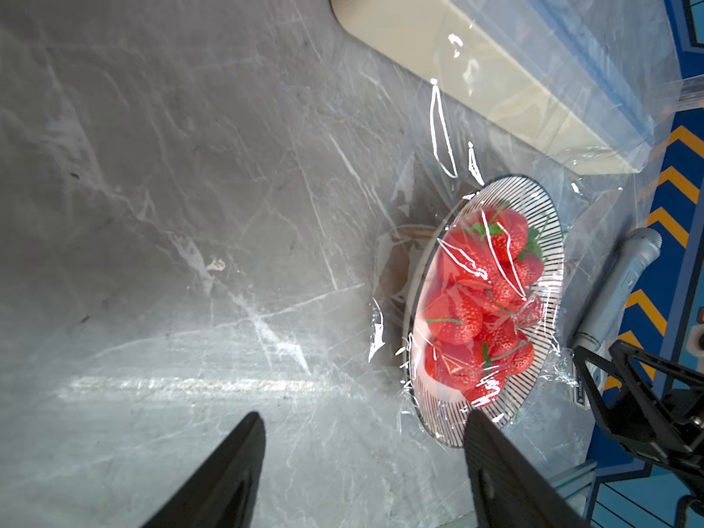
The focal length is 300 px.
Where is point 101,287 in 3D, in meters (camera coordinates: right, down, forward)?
(-0.103, 0.009, 0.128)

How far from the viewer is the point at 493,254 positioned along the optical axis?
20.3 cm

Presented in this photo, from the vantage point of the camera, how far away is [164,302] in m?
0.141

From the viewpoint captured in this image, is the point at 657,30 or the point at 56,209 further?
the point at 657,30

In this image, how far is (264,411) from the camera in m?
0.175

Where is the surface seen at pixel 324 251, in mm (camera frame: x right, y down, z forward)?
(-16, -7, 180)

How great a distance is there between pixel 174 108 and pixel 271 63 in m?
0.051

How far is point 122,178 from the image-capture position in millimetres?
126

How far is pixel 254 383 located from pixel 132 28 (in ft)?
0.527

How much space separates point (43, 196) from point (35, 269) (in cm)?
2.6

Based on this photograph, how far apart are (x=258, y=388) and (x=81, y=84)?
0.149 meters

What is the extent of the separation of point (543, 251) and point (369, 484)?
232 mm

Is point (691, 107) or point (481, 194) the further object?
point (691, 107)

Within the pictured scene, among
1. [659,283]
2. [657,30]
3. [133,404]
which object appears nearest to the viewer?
[133,404]

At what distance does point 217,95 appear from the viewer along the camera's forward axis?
5.45 inches

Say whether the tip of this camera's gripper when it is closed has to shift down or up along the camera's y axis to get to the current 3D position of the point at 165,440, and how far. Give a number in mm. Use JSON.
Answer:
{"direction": "down", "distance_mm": 31}

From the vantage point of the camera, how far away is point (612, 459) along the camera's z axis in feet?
1.830

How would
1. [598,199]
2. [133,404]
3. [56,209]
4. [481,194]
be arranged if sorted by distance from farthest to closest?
1. [598,199]
2. [481,194]
3. [133,404]
4. [56,209]

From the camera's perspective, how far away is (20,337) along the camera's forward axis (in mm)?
118

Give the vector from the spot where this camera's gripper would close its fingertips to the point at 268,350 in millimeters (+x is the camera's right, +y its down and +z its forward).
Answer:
(-52, -3, 75)

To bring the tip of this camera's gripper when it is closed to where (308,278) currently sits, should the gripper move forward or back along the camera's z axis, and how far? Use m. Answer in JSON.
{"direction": "forward", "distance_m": 0.081}

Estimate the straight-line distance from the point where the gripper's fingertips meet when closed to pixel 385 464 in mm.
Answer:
175

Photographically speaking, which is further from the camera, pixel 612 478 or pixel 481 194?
pixel 612 478

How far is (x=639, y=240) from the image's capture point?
42.5cm

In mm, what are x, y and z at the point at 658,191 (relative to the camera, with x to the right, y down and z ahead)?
(641, -142, 582)

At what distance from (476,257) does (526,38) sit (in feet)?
0.393

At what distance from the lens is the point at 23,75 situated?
108 millimetres
